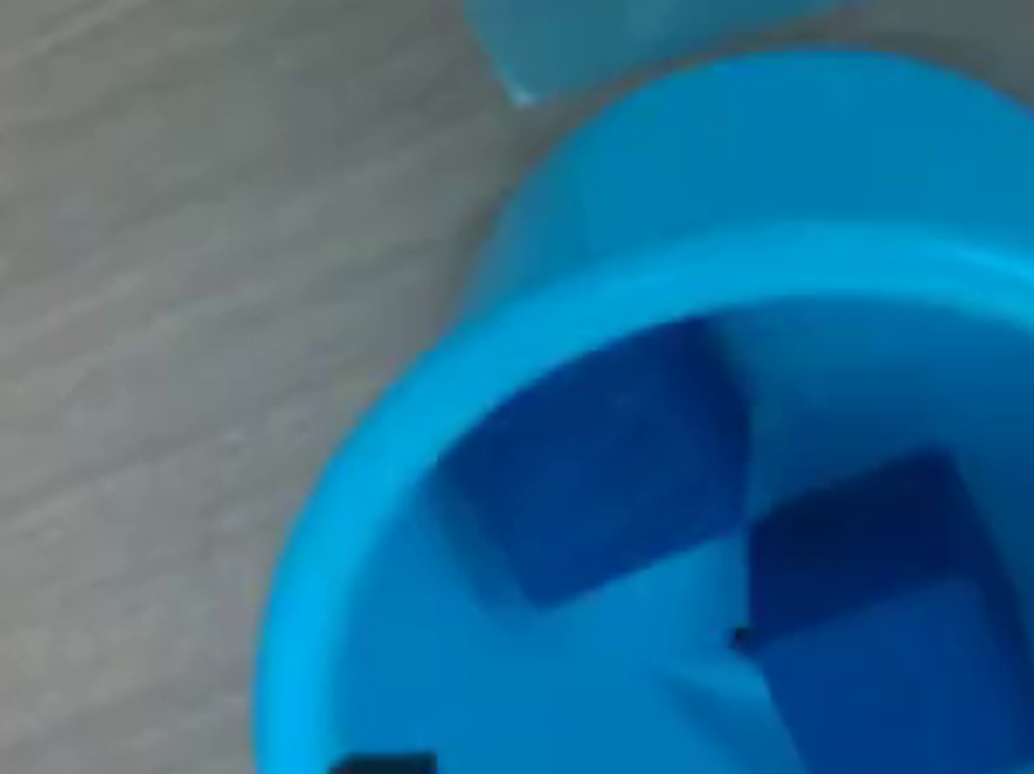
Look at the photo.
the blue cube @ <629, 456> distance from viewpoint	22.6 cm
